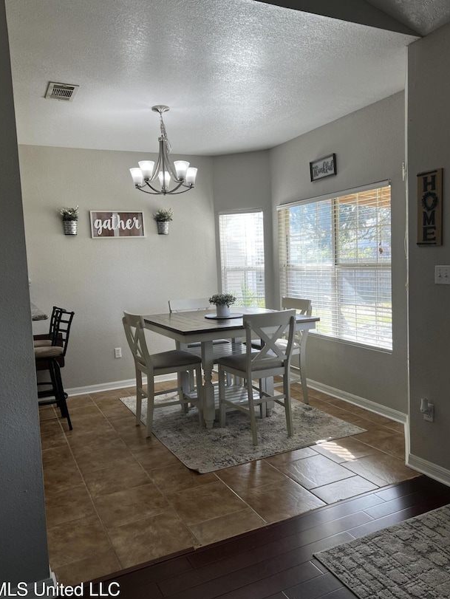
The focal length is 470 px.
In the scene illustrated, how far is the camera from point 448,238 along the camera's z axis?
2592 mm

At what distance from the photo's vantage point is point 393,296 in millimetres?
3718

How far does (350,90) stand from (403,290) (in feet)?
5.05

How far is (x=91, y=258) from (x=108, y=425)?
1.83 m

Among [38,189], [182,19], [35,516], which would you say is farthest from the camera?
[38,189]

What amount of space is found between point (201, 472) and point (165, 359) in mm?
1071

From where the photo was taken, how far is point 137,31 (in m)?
2.48

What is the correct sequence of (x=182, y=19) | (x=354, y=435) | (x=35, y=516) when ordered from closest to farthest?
(x=35, y=516)
(x=182, y=19)
(x=354, y=435)

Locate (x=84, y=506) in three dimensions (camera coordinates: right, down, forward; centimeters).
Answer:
(-78, 114, 261)

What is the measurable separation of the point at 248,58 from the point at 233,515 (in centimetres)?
261

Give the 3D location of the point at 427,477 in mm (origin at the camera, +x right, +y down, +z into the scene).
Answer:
(1180, 1038, 2743)

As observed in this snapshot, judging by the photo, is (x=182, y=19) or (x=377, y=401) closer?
(x=182, y=19)

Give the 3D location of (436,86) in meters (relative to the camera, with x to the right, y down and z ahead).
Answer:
(1.16, -1.17, 2.60)

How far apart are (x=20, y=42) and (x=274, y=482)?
2834mm

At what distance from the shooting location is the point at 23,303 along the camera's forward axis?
6.05ft

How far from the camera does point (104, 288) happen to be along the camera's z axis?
4971mm

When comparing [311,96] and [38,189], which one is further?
[38,189]

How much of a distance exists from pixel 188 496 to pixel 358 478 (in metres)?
0.99

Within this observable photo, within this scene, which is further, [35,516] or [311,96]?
[311,96]

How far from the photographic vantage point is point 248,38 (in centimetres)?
261

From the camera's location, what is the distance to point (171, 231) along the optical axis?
208 inches

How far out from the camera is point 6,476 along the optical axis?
1.84m

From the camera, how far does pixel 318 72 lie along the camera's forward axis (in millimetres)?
3127
